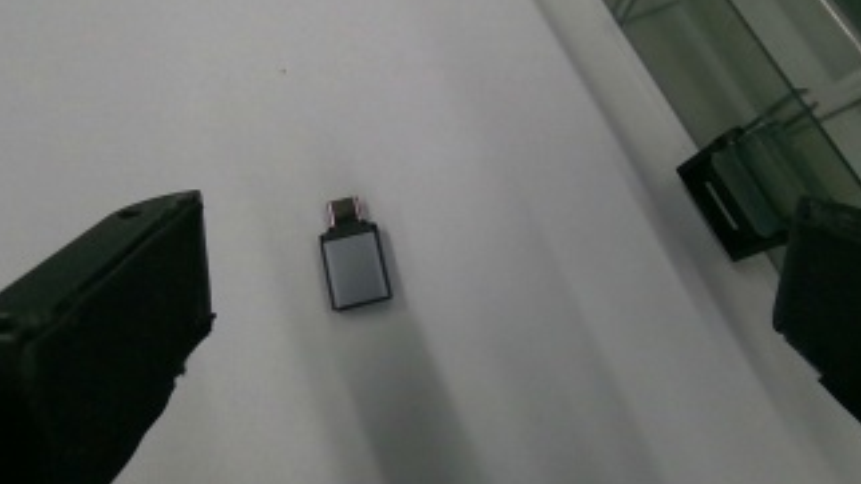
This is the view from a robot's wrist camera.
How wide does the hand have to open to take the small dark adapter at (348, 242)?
Around 14mm, I'd say.

